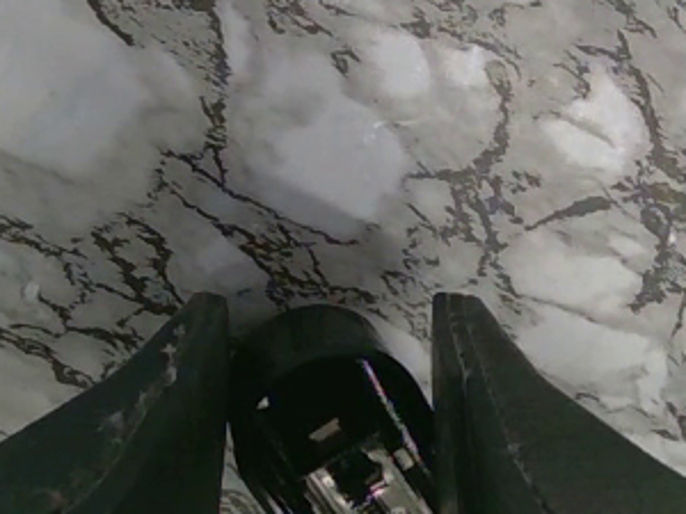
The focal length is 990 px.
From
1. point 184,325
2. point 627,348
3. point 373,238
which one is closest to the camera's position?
point 184,325

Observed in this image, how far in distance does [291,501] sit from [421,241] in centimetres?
4.5

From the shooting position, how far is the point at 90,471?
3.28 inches

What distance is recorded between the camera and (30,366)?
0.151 meters

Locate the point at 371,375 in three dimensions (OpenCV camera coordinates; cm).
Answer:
(0.4, 1.7, 14.5)

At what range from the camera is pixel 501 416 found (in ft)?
0.314

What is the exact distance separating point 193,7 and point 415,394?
6.4 cm

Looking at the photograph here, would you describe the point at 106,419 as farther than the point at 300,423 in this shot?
No

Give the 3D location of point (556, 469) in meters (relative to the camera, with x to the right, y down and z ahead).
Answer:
(0.018, 0.017, 0.082)

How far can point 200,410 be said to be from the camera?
4.69 inches

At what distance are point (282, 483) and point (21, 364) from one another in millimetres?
43

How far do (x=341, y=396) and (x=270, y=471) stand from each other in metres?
0.015

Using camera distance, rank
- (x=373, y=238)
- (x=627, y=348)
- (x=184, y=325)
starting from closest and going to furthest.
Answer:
(x=184, y=325)
(x=373, y=238)
(x=627, y=348)

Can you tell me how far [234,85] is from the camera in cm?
14.3

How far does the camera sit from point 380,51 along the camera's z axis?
14.6 centimetres

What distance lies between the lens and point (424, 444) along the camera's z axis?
5.75 inches

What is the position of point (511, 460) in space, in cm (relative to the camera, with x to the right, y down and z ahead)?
(1.4, 1.7, 8.5)

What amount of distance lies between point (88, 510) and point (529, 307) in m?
0.107

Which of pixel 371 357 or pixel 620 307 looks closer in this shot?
pixel 371 357

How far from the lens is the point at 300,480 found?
0.143m

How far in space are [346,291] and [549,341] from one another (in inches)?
1.53

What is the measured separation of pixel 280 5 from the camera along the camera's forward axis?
0.459 feet

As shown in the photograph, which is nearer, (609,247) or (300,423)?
(300,423)
